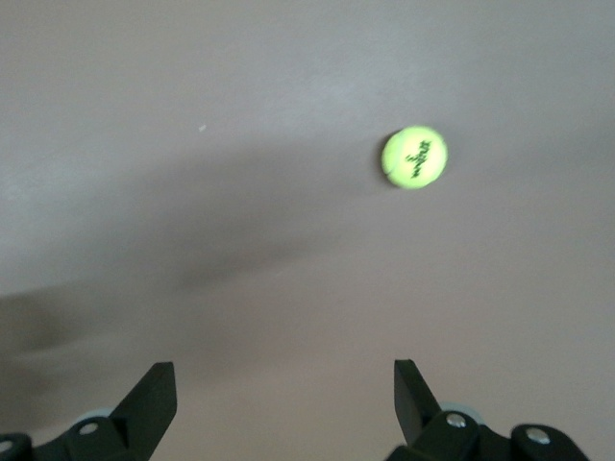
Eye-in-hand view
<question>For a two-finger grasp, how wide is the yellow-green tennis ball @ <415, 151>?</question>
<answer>7.0 cm</answer>
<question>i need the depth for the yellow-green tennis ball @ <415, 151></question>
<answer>39.0 cm</answer>
